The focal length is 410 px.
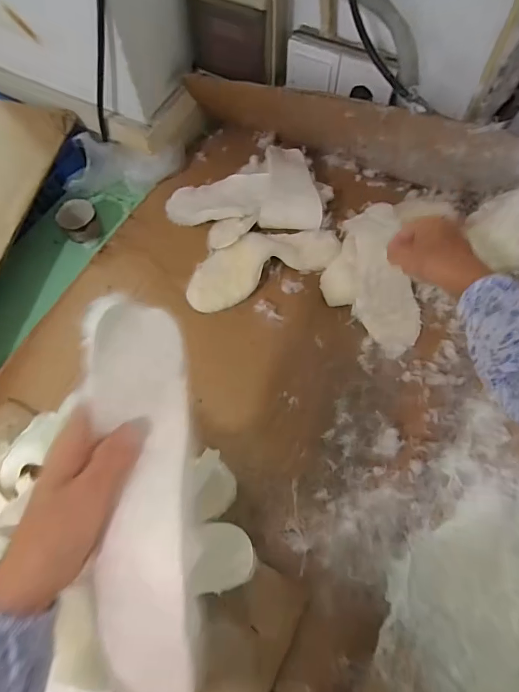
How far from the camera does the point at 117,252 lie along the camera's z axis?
661 millimetres

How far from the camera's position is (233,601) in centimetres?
45.1

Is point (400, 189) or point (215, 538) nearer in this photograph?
point (215, 538)

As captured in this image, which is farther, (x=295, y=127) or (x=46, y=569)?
(x=295, y=127)

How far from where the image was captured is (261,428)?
0.532 meters

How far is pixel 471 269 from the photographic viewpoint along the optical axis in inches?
15.35

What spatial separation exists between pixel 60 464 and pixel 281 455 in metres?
0.312

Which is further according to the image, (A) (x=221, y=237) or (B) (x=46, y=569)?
(A) (x=221, y=237)

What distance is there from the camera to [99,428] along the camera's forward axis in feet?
0.901

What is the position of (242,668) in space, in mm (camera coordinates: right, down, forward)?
(-18, 343, 432)

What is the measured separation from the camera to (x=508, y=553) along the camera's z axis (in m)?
0.440

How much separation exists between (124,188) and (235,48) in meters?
0.292

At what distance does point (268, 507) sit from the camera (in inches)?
19.54

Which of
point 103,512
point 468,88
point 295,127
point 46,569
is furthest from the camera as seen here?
point 295,127

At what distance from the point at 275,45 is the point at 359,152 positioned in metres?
0.209

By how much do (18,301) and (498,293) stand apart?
27.96 inches

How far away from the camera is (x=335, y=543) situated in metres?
0.481

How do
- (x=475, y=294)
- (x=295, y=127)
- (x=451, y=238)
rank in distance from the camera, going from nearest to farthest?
(x=475, y=294) → (x=451, y=238) → (x=295, y=127)

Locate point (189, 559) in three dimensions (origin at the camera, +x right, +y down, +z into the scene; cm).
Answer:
(-3.9, 12.0, 22.8)

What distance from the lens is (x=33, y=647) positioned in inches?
9.34

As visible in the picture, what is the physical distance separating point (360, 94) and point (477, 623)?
70.4 cm

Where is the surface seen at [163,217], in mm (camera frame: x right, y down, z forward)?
(-161, -216, 684)

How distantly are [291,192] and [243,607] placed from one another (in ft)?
1.843
